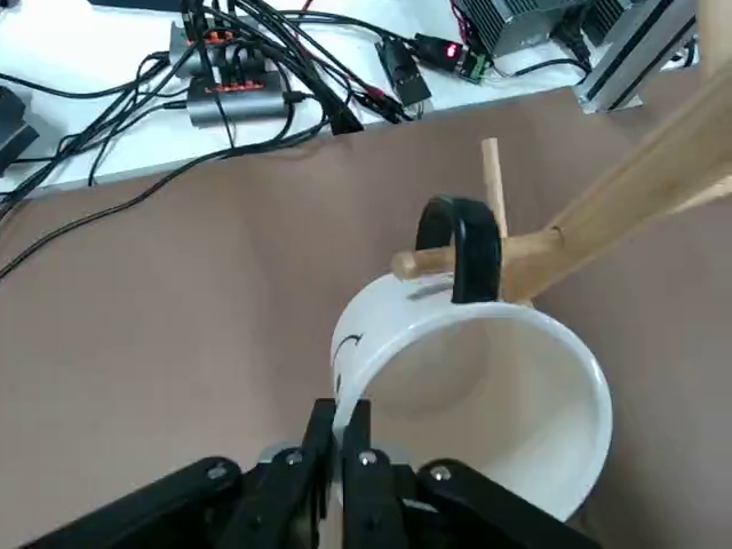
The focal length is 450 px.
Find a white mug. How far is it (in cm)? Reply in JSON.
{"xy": [476, 380], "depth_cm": 21.0}
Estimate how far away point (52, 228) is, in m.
0.406
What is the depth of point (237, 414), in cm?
36.7
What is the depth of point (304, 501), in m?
0.101
